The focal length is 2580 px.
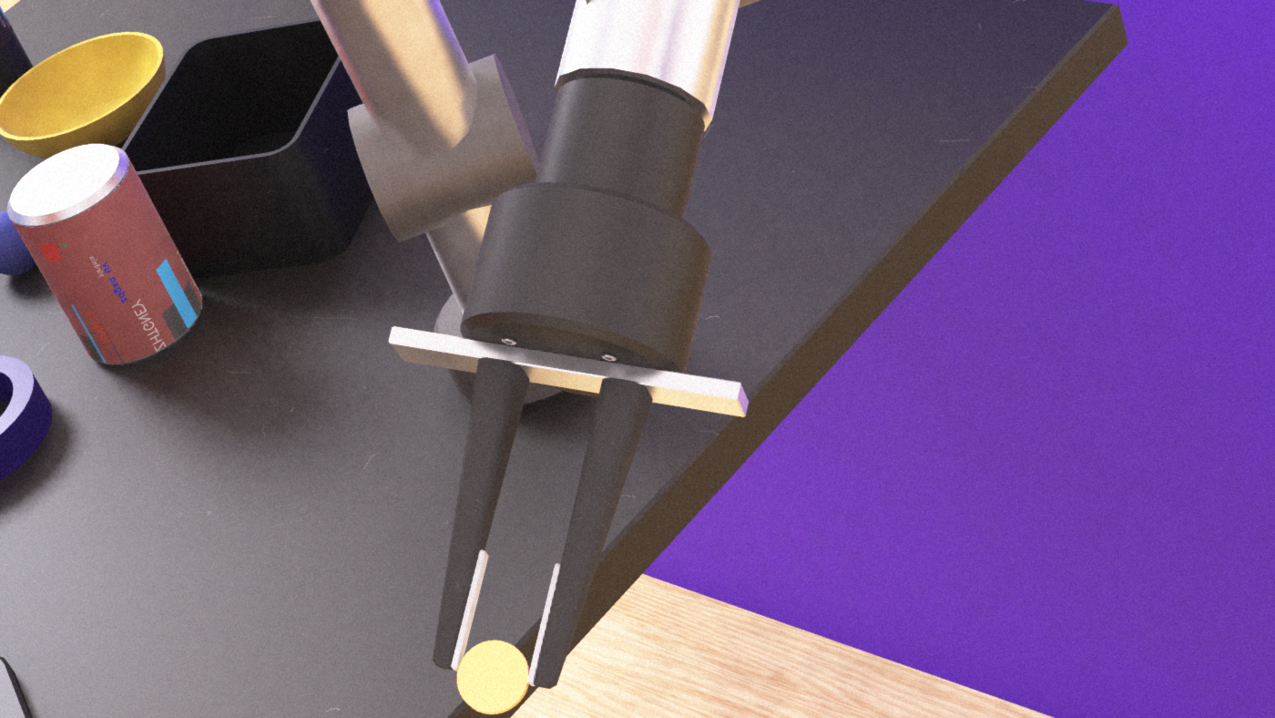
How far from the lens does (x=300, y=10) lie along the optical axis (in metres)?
1.77

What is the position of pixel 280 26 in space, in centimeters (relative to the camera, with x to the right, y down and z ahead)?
(-21.9, -20.4, 158.3)

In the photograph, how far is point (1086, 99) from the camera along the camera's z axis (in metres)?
1.73

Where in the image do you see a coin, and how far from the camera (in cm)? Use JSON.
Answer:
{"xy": [493, 677], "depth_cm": 81.9}

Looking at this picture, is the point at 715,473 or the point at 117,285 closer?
the point at 715,473

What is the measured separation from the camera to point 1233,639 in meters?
2.03

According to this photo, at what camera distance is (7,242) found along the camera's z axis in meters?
1.58

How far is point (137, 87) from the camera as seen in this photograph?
1.74 m

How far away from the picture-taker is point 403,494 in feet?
4.29

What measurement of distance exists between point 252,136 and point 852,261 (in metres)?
0.48

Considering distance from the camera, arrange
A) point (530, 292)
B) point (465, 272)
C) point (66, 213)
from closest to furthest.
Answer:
point (530, 292), point (465, 272), point (66, 213)

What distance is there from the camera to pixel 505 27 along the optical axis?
1.66 m

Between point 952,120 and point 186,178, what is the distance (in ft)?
1.44

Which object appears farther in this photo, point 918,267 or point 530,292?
point 918,267

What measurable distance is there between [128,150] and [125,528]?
10.64 inches

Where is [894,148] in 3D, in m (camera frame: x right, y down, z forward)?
(0.141, -0.115, 1.407)

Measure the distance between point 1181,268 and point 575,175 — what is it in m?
1.01

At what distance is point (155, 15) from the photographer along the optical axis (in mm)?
1842

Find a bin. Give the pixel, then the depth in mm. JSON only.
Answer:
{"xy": [246, 117], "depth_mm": 1637}
